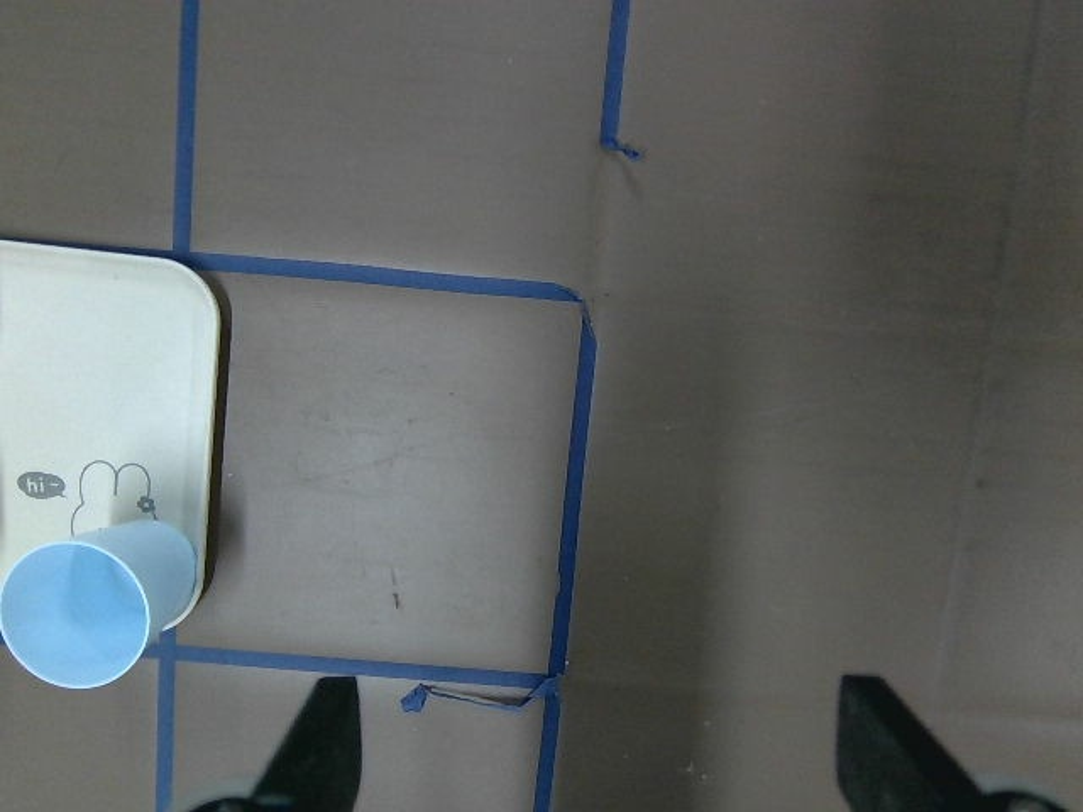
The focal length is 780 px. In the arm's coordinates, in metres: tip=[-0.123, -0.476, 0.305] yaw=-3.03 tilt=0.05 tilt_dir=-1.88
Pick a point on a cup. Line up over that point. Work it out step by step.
Cup: pixel (92, 596)
Going straight down, the gripper lands at: (560, 469)
Offset right in the picture ~ -0.273 m
Offset up in the picture ~ -0.064 m
Picture right, in the arm's axes = (cos(yaw), sin(yaw)) = (cos(-3.03), sin(-3.03)) = (-0.994, -0.111)
Picture up, in the arm's axes = (-sin(yaw), cos(yaw)) = (0.111, -0.994)
Move = offset right * picture right + offset up * picture up = -0.273 * (-0.994, -0.111) + (-0.064) * (0.111, -0.994) = (0.264, 0.094) m
Goal = tip + move = (-0.123, -0.476) + (0.264, 0.094) = (0.141, -0.382) m
Length of the move = sqrt(0.264**2 + 0.094**2) = 0.280 m
Lined up to begin with (within 0.02 m)? 0.280 >= 0.02, so no
